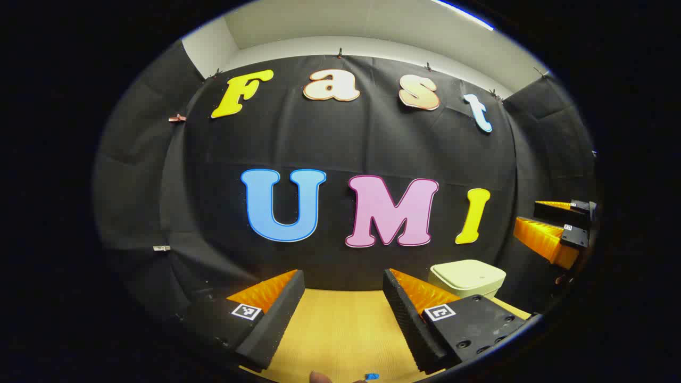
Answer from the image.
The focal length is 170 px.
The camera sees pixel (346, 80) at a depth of 23 inches.
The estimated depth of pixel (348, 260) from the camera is 26 inches.
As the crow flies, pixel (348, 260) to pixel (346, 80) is 34 inches.
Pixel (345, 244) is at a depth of 25 inches.
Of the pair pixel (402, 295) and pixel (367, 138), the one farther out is pixel (367, 138).
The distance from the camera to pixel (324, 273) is 26 inches.
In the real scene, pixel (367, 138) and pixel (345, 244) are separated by 18 inches, point to point.
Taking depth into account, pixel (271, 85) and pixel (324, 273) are 39 inches apart.
